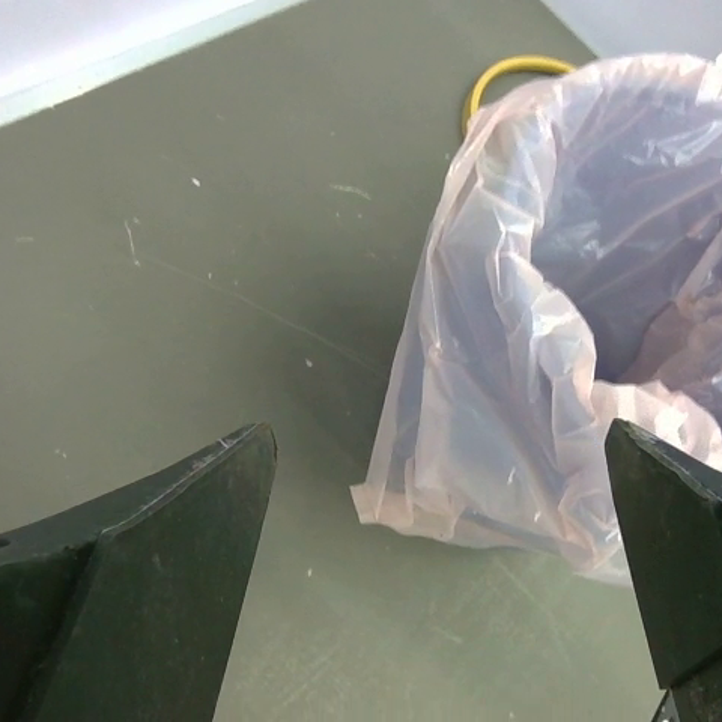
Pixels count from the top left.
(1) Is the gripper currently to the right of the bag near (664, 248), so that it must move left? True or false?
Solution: false
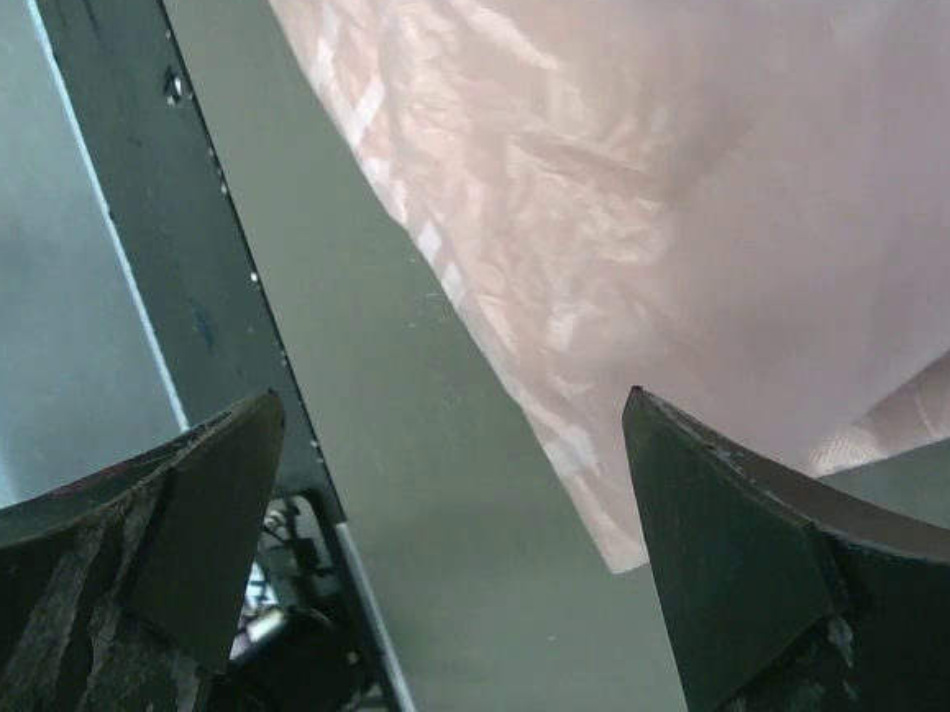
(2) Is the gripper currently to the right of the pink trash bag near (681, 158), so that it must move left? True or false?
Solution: false
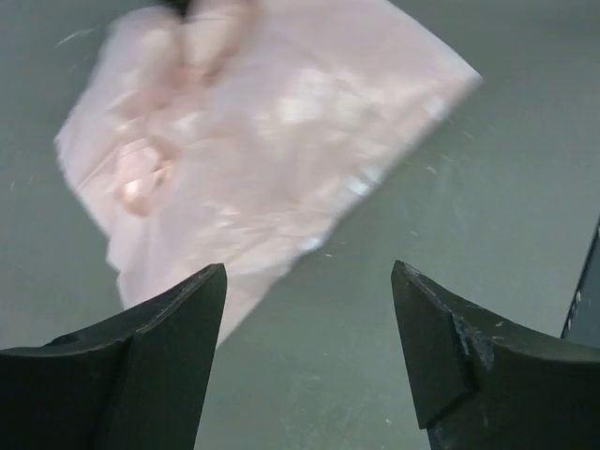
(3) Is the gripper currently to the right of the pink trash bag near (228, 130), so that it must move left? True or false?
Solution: true
